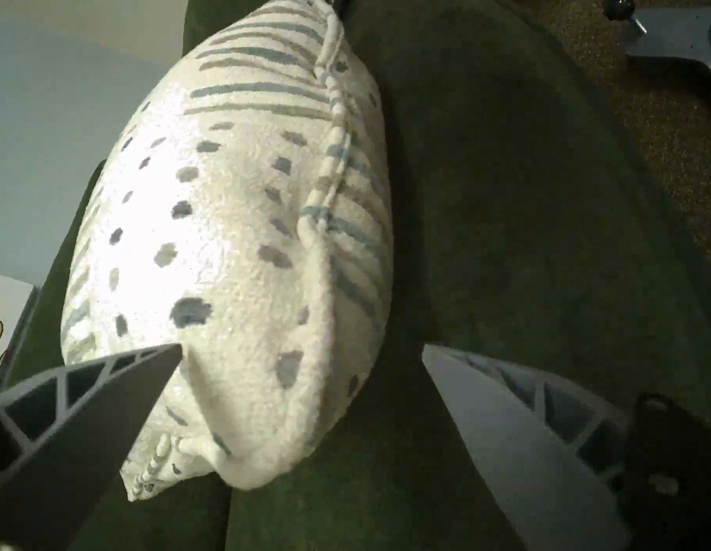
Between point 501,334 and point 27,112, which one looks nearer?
point 501,334

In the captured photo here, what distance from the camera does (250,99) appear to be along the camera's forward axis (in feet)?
0.71

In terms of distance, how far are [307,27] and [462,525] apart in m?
0.35

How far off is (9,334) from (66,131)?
2.569 feet

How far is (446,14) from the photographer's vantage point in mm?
374

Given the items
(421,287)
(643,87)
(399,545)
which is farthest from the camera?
(643,87)

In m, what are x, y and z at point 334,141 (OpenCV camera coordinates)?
(-0.010, -0.076, 0.213)

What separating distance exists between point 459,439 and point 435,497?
3.2cm

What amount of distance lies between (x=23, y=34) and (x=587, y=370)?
2.12 metres

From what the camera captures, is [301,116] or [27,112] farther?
[27,112]

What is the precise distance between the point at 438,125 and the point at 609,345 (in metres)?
0.21

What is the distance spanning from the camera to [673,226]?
1.195 feet

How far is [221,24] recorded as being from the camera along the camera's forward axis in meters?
0.55

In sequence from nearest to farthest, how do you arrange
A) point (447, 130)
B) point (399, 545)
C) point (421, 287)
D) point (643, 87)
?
point (399, 545)
point (421, 287)
point (447, 130)
point (643, 87)

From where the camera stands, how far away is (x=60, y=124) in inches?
44.69

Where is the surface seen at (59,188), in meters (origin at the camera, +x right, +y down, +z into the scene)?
(-0.962, -0.279, 1.052)

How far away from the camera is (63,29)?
1298 millimetres

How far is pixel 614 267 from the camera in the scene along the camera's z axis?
0.21 meters

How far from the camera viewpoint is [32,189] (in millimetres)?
992

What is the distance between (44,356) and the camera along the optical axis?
0.57m

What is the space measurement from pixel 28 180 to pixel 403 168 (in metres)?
1.30

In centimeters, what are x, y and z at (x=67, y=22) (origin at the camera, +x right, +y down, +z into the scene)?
(-124.3, -111.5, 127.7)

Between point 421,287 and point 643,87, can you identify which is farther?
point 643,87
